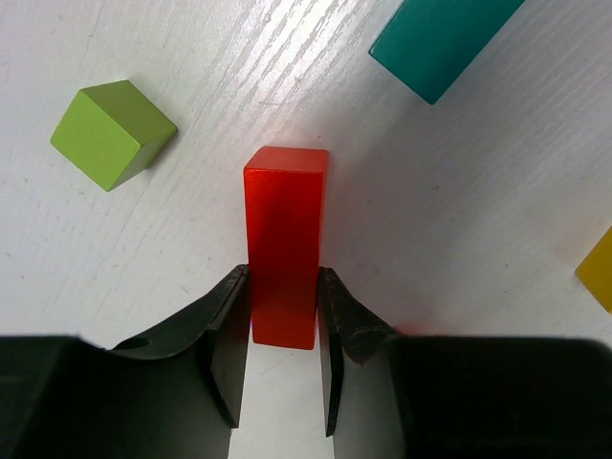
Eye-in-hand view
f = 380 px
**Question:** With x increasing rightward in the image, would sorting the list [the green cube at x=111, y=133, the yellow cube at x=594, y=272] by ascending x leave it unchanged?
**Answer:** yes

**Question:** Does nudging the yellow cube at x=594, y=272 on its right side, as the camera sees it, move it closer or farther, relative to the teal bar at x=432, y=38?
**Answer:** closer

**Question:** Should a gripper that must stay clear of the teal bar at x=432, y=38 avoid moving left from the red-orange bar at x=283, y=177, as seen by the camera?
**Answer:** no

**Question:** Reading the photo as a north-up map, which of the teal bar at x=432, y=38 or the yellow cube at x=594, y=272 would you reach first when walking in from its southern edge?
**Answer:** the yellow cube

